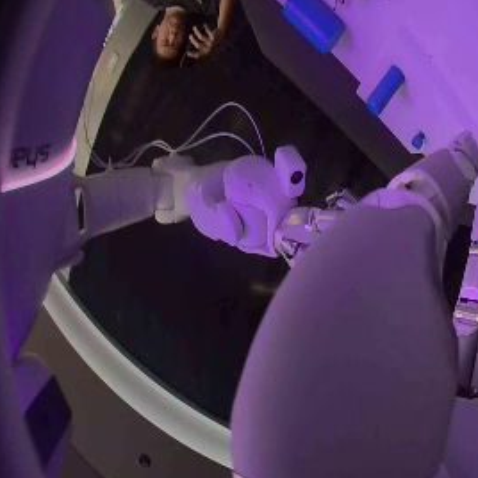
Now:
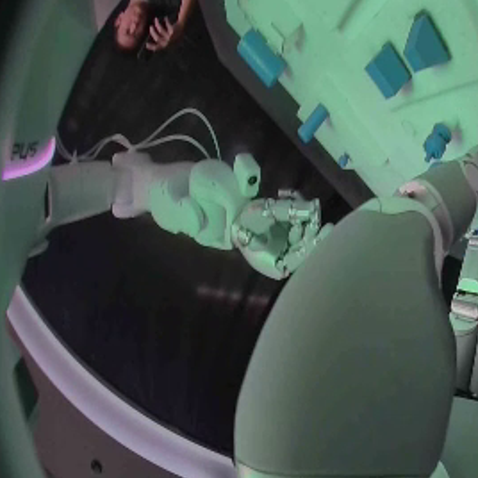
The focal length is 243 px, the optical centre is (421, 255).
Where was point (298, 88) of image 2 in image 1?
[359, 56]
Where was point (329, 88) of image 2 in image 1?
[406, 42]
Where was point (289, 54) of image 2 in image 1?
[350, 7]
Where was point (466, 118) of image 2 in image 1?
out of view
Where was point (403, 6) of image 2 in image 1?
out of view
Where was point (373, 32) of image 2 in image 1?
out of view
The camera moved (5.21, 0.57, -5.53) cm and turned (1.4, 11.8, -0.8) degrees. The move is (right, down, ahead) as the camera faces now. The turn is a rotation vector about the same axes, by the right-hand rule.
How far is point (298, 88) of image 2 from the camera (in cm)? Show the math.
In image 1: (359, 56)
Lens distortion: too large to triangulate
Depth by eye ≈ 26.9 cm
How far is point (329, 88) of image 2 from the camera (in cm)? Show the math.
In image 1: (406, 42)
Lens distortion: too large to triangulate
Depth by eye ≈ 21.8 cm
